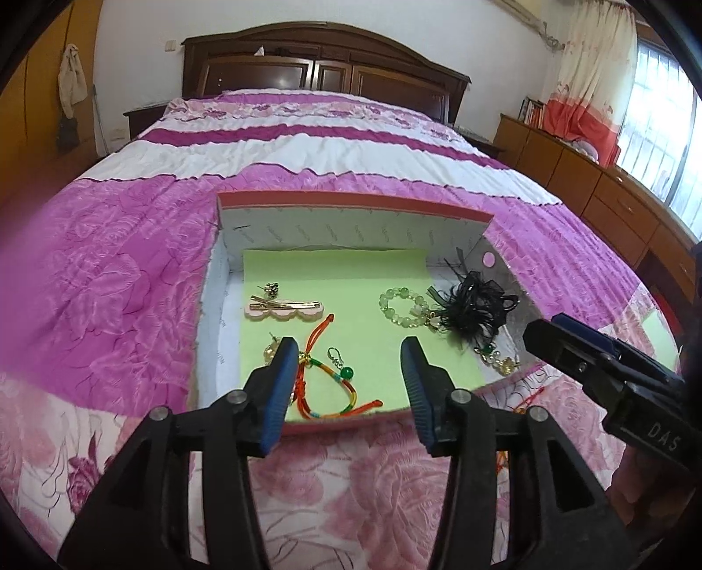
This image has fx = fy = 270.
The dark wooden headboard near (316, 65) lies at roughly 128.8 cm from the camera.
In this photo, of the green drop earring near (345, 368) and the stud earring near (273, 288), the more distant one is the stud earring.
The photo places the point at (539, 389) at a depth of 20.4 cm.
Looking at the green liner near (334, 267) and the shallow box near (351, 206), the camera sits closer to the shallow box.
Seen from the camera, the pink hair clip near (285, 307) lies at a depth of 21.8 cm.
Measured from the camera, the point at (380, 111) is 117.3 cm away.
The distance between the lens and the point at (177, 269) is 22.8 cm.
